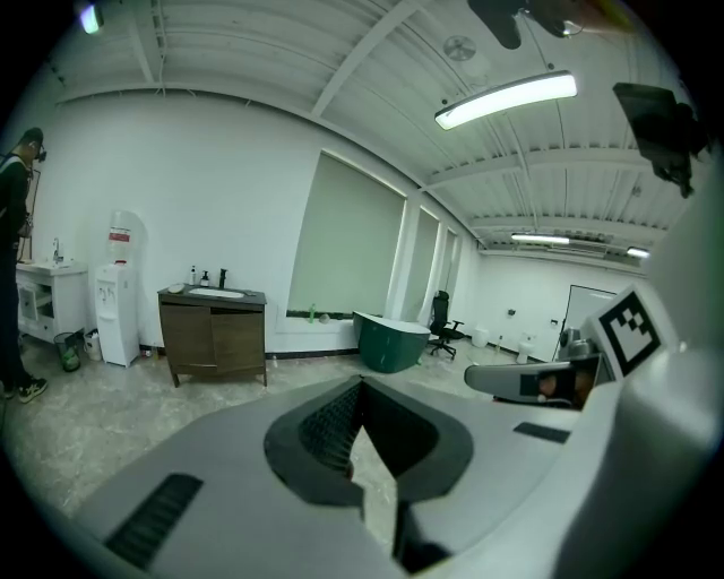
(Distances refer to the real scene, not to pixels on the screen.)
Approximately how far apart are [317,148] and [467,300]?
4.516 metres

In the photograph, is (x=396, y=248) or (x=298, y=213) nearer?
(x=298, y=213)

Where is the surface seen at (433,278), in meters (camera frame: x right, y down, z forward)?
(1.444, -0.259, 3.166)

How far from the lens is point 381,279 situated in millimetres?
2587

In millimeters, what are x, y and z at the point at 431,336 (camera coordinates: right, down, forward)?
(1468, 911, 3282)

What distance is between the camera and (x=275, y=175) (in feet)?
4.748

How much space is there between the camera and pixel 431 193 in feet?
8.089

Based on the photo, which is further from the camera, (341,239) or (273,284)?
(341,239)

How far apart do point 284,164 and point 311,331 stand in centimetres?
189.4

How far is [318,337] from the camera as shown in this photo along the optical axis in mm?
2010

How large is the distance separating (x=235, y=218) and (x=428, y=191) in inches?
107.05

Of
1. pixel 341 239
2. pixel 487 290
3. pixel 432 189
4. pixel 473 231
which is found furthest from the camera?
pixel 487 290

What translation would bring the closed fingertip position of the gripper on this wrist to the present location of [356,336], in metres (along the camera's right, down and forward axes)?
(-0.042, 0.486, 1.917)

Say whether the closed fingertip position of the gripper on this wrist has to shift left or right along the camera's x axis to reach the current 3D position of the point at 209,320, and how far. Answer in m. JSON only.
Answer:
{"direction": "left", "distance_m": 1.078}

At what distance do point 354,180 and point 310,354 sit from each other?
91.90 inches

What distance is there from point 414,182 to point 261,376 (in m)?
3.310

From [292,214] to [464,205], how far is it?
10.169ft

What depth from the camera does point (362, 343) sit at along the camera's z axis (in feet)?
6.455

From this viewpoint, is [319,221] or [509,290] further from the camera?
[509,290]

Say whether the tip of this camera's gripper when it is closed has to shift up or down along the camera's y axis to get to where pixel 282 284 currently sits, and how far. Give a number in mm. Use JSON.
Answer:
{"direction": "up", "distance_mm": 133}

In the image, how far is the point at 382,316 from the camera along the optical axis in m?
2.732

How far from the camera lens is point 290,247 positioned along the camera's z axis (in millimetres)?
1676

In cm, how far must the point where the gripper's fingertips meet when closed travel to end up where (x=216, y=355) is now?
145.0

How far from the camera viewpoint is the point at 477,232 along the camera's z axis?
3.531m

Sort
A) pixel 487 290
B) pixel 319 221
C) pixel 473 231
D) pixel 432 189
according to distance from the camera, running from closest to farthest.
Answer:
1. pixel 319 221
2. pixel 432 189
3. pixel 473 231
4. pixel 487 290

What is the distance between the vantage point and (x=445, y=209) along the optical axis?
304.1cm

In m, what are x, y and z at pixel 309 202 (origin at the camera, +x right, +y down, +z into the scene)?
(-0.583, -1.037, 1.811)
